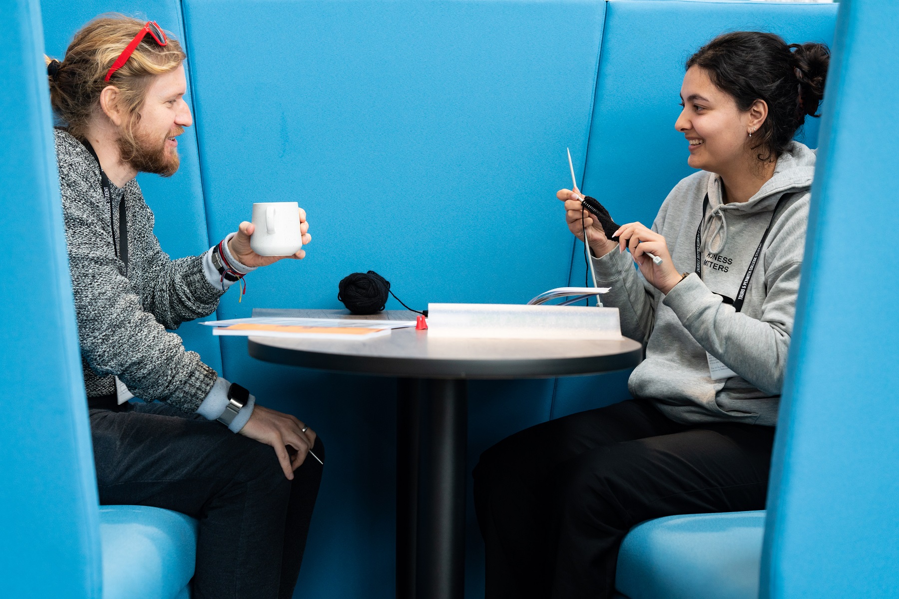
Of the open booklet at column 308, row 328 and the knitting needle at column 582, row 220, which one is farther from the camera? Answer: knitting needle
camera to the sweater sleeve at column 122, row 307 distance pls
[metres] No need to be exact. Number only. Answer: 1.5
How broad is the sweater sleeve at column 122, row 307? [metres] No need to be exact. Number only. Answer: 0.2
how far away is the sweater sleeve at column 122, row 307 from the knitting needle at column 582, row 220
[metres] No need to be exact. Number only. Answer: 0.9
